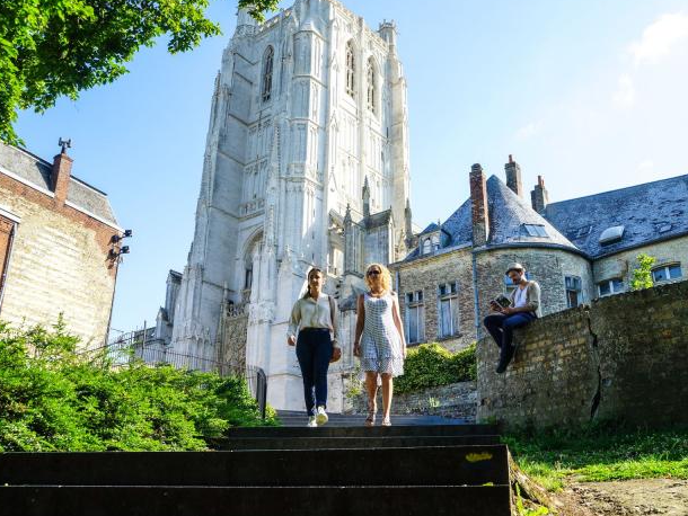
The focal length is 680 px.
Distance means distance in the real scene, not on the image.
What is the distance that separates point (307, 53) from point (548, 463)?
4200cm

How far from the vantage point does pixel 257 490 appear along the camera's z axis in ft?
12.3

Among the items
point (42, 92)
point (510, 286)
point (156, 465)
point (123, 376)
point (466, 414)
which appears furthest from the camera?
point (510, 286)

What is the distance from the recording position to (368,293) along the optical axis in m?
7.95

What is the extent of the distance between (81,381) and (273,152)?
36.4 metres

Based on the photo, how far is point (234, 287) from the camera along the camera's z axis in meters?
45.7

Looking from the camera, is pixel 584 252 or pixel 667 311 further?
pixel 584 252

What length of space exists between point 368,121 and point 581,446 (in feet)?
143

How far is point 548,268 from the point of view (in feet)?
78.5

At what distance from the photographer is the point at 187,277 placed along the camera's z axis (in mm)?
43793

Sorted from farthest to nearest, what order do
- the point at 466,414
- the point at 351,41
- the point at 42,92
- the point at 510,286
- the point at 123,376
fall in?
1. the point at 351,41
2. the point at 510,286
3. the point at 466,414
4. the point at 42,92
5. the point at 123,376

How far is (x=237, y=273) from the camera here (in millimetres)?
46126

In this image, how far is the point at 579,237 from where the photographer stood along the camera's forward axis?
2751 cm

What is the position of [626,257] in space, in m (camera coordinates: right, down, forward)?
(10.34, -0.02, 24.72)

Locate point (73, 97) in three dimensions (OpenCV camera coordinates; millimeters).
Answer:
(-4475, -2663, 11200)

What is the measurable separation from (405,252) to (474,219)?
51.4ft

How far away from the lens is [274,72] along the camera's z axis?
49.2 meters

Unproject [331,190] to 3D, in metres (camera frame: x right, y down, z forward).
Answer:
(-0.83, -4.30, 43.32)

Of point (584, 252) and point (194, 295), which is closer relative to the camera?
point (584, 252)

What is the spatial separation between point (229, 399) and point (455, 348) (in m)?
16.0

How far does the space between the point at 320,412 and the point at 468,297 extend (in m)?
18.7

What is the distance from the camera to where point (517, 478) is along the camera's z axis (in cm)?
455

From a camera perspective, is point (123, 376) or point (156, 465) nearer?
point (156, 465)
